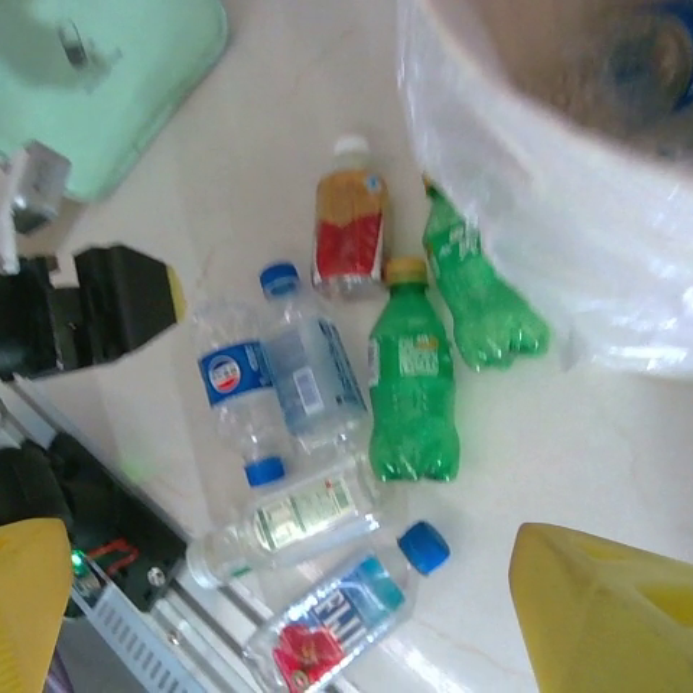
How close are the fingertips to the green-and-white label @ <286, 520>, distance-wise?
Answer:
Approximately 31.7 centimeters
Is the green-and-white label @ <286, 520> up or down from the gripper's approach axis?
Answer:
Down
